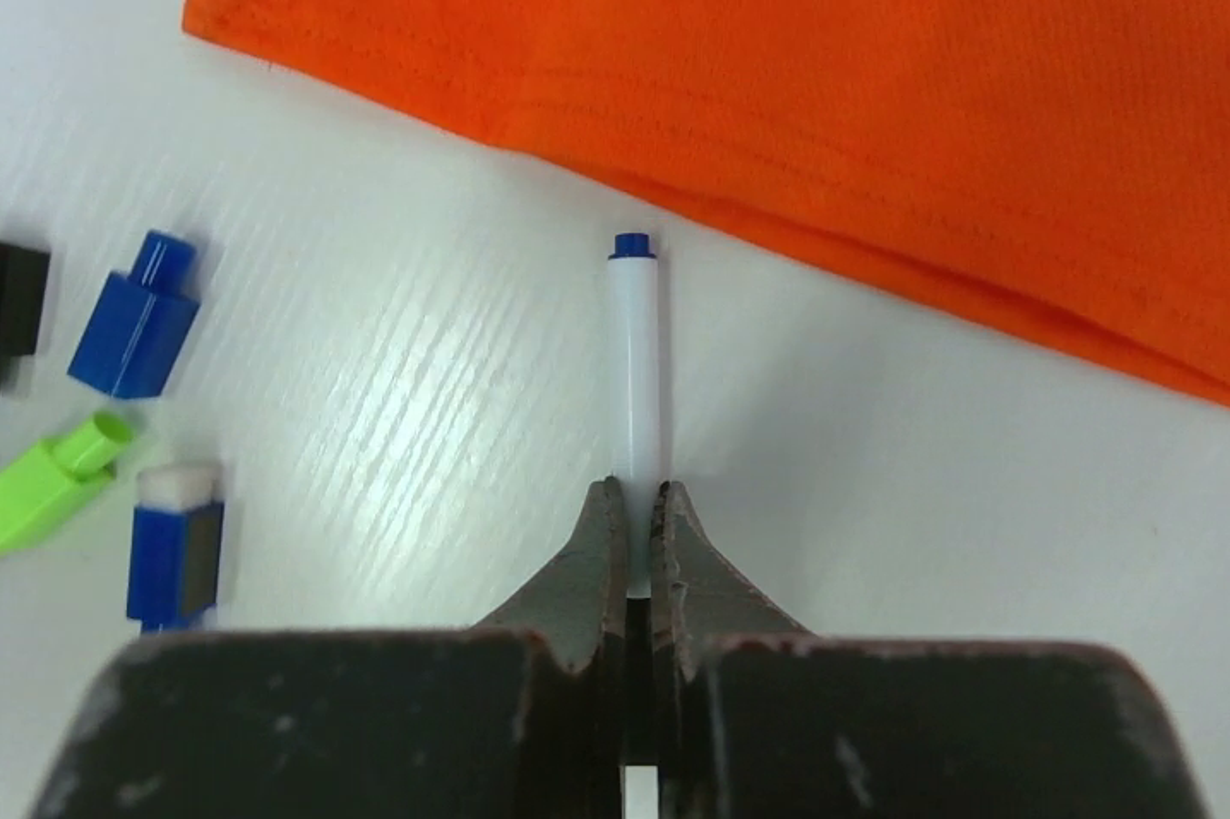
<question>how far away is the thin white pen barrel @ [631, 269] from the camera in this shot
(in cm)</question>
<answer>14.4 cm</answer>
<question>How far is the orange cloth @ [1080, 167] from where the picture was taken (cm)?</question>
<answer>13.7 cm</answer>
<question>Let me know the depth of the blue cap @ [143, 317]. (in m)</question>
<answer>0.143 m</answer>
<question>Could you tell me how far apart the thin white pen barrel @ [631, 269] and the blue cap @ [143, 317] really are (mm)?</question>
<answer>96 mm</answer>
